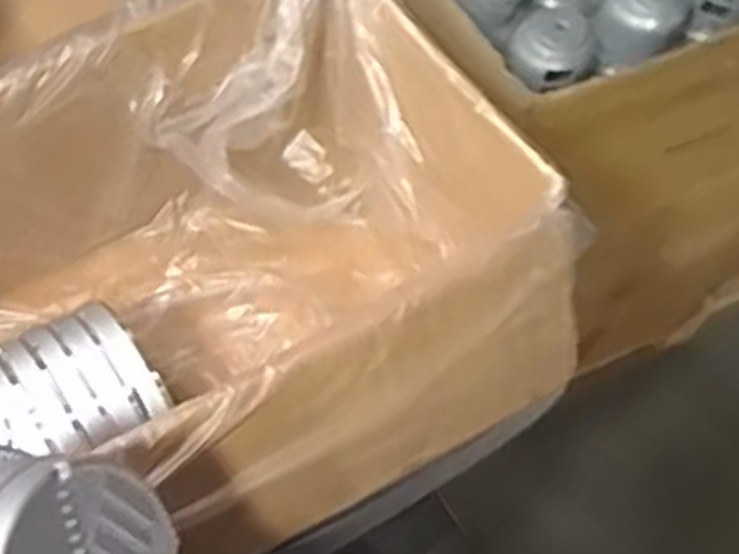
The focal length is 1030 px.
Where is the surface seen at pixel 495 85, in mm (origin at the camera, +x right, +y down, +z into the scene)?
(104, -166, 959)

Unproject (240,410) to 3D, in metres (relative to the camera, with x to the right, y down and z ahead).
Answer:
(-0.072, 0.073, 0.558)

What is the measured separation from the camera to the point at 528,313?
0.659 meters

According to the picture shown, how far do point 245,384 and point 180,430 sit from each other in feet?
0.146

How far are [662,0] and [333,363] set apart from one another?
60.2cm

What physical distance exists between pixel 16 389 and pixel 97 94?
209mm

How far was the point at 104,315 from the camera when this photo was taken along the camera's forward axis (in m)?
0.665

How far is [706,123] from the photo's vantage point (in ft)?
3.659

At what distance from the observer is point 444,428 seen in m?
0.653

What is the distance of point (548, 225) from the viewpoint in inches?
25.14

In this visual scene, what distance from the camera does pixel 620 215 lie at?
1.153 meters

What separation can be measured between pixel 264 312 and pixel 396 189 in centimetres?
14.0

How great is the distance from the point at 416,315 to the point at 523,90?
409 millimetres

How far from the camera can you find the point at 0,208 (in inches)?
28.07

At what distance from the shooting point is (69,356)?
65.2 cm

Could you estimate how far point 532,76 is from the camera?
0.989 metres

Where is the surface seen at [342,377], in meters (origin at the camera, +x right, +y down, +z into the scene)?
(-0.017, 0.058, 0.595)
